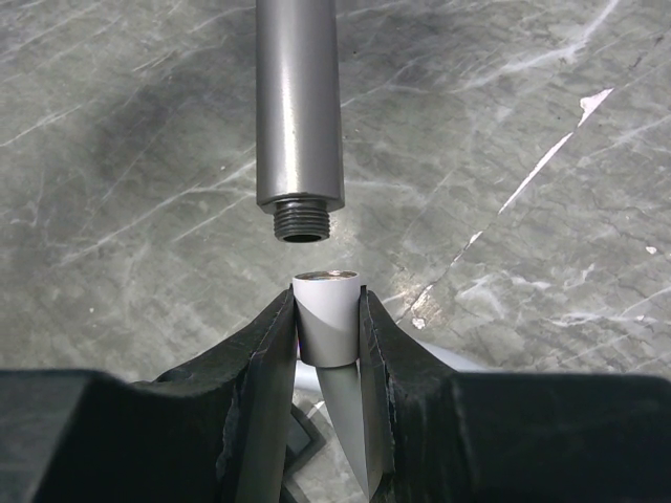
* **measured depth of pixel (332, 387) (millimeters):** 136
* **measured depth of pixel (122, 227) (millimeters):** 282
* **measured depth of pixel (189, 373) (millimeters):** 75
* **measured depth of pixel (168, 291) (millimeters):** 258
* **measured depth of pixel (490, 368) (millimeters):** 204
* **measured depth of pixel (226, 104) (millimeters):** 296
* **pixel (441, 160) depth estimate (millimeters):** 245
* **Distance (pixel (168, 291), pixel (332, 387)) (millimeters):** 163
